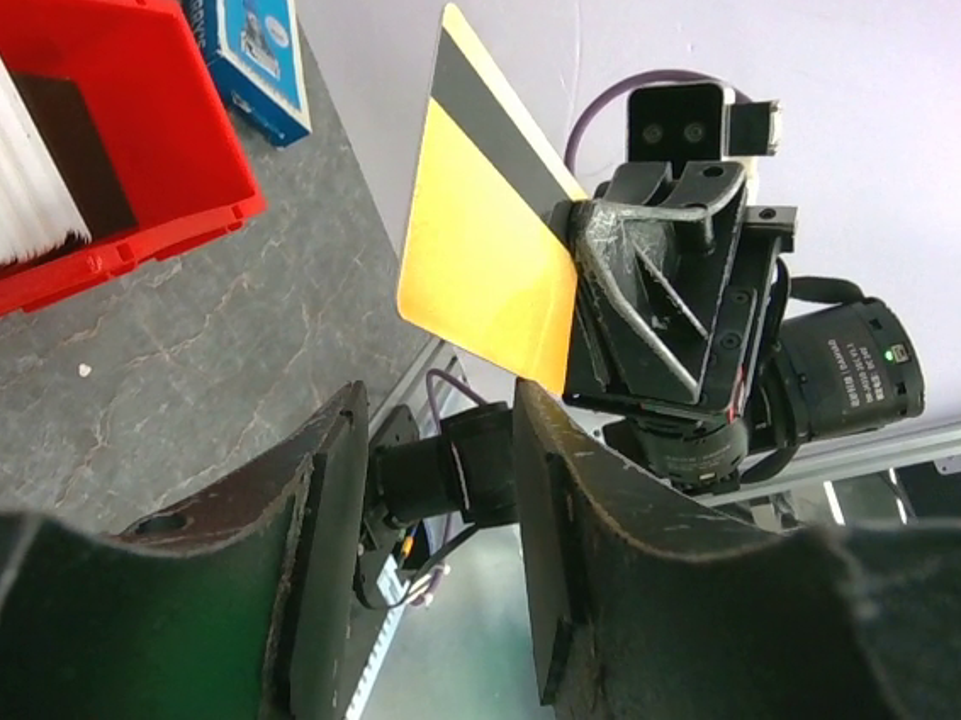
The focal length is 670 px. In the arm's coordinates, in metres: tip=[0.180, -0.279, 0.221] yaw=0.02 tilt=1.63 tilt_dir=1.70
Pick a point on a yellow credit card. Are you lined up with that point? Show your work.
Yellow credit card: at (489, 279)
Spot straight below the gripper: (439, 402)
Offset right in the image ≈ -0.024 m (as if seen from straight overhead; perspective puts the point's pixel right of the landing spot)
Offset up in the image ≈ 0.004 m
Image right, in the arm's axes = (cos(yaw), sin(yaw)) = (cos(0.02), sin(0.02)) = (1.000, 0.020)
Image up, in the arm's axes = (-sin(yaw), cos(yaw)) = (-0.020, 1.000)
Move = offset right × image right + offset up × image up = -0.024 × (1.000, 0.020) + 0.004 × (-0.020, 1.000) = (-0.024, 0.004) m
Goal = tip + move = (0.180, -0.279) + (-0.024, 0.004) = (0.156, -0.275) m
Distance to move = √((-0.024)² + 0.004²) = 0.024 m
Lined up (within 0.02 m)? 0.024 ≥ 0.02, so no
